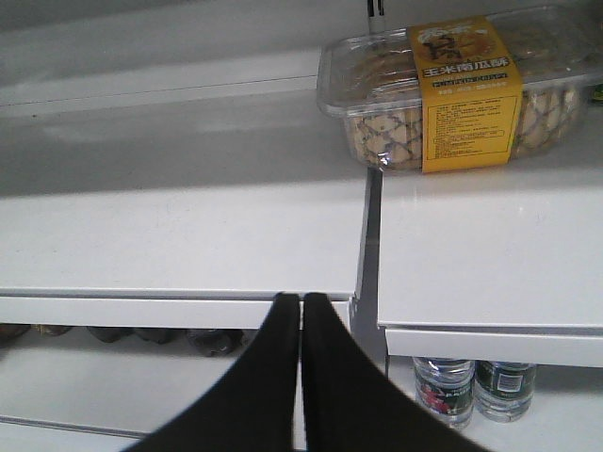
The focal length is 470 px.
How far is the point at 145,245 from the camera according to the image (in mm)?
423

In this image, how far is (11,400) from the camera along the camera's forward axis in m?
0.656

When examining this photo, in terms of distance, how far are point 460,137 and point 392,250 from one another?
0.369 ft

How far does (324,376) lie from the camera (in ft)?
0.258

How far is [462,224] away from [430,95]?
0.103 m

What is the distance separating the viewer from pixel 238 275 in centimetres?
37.2

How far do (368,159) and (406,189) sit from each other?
4.7 cm

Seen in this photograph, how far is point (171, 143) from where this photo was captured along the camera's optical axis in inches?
22.14

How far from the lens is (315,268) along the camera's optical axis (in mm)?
360

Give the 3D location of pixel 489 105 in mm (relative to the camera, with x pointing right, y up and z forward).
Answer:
(142, 83, 358)

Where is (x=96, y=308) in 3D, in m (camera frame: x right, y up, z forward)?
(-0.176, -0.081, 0.395)

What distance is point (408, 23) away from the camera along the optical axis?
0.534 metres

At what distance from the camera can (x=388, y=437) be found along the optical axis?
6.0 centimetres

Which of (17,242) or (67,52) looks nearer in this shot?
(17,242)

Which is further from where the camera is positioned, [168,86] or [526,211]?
[168,86]

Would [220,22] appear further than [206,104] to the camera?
No

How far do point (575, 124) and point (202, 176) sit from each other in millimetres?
349

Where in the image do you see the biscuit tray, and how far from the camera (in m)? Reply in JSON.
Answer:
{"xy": [452, 89], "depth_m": 0.354}
